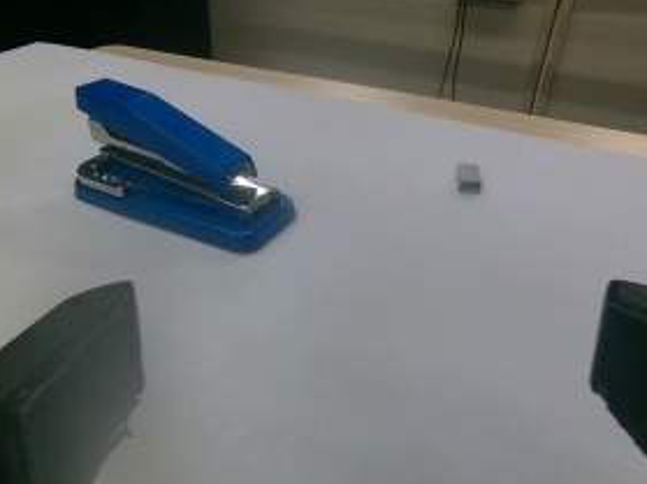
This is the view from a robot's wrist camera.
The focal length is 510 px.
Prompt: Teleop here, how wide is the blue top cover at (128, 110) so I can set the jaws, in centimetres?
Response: Approximately 3 cm

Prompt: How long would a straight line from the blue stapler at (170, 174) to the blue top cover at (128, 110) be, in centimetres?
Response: Approximately 4 cm

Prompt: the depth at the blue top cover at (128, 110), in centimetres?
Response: Approximately 26 cm

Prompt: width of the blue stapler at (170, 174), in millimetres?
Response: Approximately 58 mm

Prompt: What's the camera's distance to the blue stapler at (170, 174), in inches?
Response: Approximately 11 in

